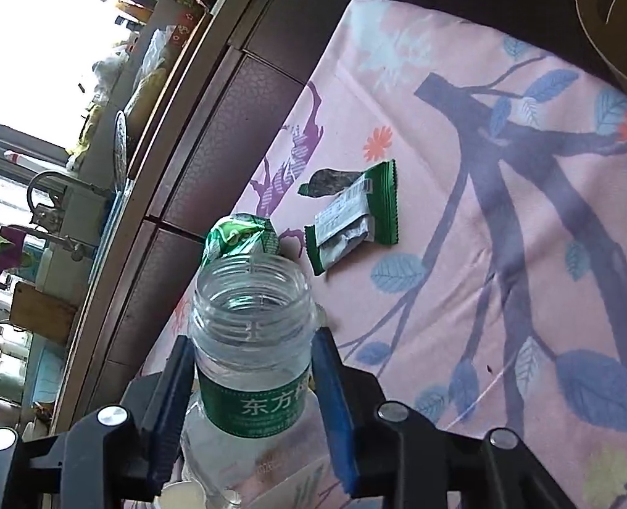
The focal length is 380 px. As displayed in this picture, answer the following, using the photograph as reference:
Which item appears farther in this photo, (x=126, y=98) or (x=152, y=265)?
(x=126, y=98)

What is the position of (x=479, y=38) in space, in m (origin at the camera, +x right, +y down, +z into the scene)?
(0.125, -0.150, 0.220)

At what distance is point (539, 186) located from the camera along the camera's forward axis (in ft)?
0.548

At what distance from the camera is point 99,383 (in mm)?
826

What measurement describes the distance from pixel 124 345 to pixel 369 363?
0.767 m

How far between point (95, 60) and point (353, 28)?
103.6cm

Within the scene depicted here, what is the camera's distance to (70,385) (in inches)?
31.52

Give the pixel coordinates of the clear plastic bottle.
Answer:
[250, 322]

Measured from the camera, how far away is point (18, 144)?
1.036 metres

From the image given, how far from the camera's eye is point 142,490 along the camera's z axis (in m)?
0.059

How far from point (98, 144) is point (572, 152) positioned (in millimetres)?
1258

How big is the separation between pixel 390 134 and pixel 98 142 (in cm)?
110.8

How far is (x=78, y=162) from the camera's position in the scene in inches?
41.41

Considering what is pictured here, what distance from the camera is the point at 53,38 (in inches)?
36.46

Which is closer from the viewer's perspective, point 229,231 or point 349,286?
point 349,286

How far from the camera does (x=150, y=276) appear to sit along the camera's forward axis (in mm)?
762

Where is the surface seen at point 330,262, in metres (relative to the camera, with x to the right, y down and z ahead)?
(0.013, 0.006, 0.288)

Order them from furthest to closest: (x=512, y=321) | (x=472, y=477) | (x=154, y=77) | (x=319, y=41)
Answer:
(x=154, y=77) > (x=319, y=41) > (x=512, y=321) > (x=472, y=477)
